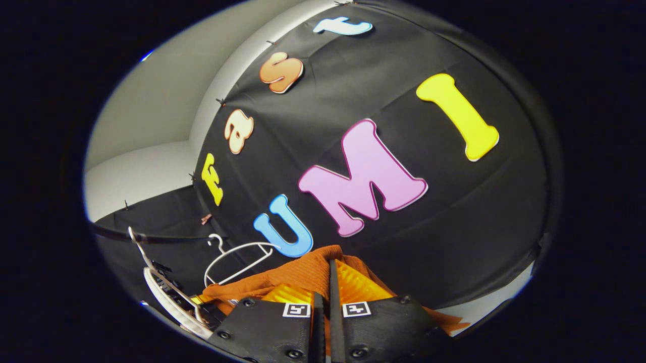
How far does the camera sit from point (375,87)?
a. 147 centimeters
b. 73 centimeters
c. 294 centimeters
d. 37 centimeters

d

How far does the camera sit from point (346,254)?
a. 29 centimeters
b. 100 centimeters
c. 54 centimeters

c

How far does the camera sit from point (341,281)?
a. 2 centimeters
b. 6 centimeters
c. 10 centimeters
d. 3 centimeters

c

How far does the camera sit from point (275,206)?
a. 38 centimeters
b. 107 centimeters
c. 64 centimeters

c

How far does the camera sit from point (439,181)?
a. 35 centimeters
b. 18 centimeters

a

